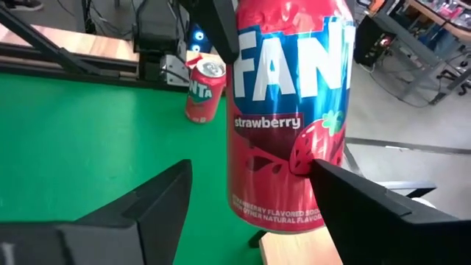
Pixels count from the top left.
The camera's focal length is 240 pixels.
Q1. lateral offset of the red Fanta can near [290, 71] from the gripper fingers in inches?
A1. 0.5 inches to the right

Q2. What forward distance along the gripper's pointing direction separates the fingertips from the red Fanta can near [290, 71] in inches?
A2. 0.3 inches

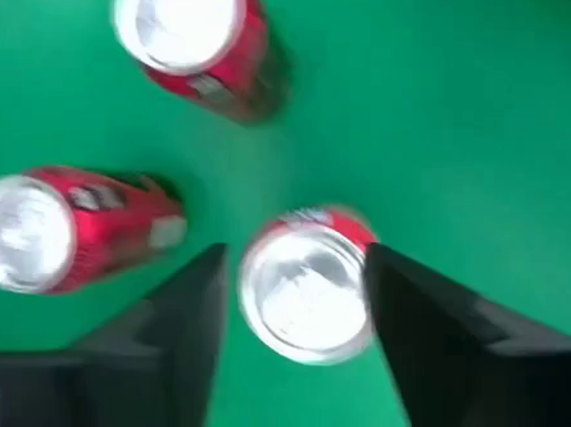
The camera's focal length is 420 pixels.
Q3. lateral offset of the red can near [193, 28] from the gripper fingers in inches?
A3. 1.6 inches to the left

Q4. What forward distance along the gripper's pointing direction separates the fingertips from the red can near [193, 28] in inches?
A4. 3.5 inches

